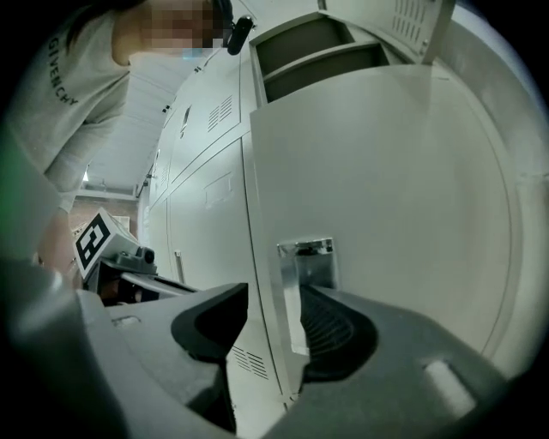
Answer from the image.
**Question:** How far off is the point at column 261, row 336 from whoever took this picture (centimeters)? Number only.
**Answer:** 13.5

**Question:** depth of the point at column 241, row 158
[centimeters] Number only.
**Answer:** 16.4

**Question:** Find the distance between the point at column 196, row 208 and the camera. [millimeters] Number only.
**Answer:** 213

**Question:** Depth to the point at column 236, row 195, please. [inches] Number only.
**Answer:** 6.4

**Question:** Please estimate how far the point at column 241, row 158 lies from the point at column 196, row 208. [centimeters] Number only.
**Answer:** 12.5

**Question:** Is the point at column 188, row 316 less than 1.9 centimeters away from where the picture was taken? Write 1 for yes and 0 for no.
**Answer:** 0

